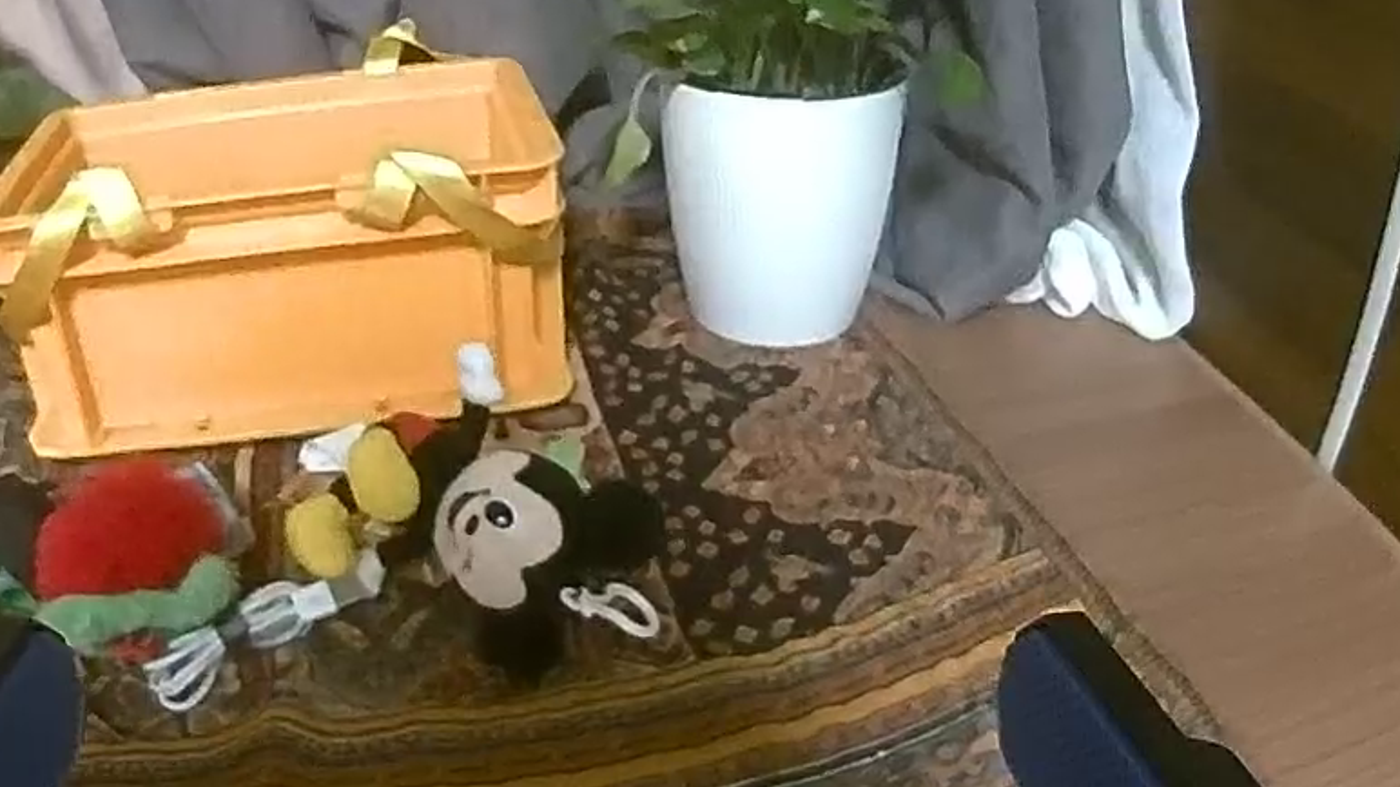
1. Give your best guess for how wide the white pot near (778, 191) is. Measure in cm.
Looks like 12.1 cm.
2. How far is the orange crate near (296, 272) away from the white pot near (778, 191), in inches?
About 10.0 in apart.
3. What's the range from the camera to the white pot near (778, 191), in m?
Close to 0.586 m.
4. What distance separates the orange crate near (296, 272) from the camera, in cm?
Estimated at 53.7 cm.
